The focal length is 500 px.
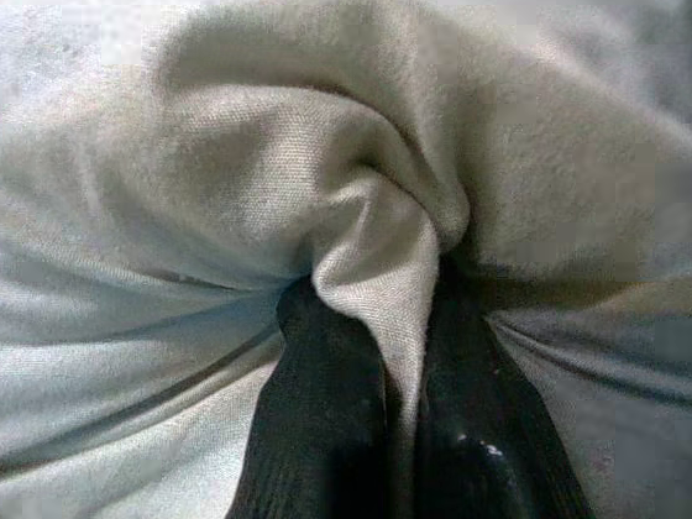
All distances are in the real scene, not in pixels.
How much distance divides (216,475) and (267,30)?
0.259 ft

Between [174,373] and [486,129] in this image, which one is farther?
[174,373]

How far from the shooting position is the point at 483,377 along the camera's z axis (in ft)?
0.201

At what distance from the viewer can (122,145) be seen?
0.206 feet

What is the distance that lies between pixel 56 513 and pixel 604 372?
113mm

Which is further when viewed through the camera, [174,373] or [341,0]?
[174,373]

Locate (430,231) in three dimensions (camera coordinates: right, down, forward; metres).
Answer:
(0.013, -0.004, 0.078)

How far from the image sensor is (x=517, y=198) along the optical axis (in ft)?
0.253

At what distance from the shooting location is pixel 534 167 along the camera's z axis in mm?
74

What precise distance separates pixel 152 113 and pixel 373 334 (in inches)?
1.58

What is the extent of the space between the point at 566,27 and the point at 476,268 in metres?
0.038

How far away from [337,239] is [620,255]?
0.142 ft

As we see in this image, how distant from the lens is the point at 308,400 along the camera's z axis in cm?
6.2

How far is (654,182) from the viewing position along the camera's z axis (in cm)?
6.9

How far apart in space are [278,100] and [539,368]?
2.35 inches

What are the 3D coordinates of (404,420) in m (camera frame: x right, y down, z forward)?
(0.008, 0.021, 0.066)

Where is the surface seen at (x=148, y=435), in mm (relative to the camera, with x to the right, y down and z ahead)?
(-40, 36, 102)

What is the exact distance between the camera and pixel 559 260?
78 mm

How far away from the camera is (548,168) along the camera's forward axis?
0.241ft

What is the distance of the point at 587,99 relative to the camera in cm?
6.9

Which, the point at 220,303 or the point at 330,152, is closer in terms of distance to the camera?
the point at 330,152
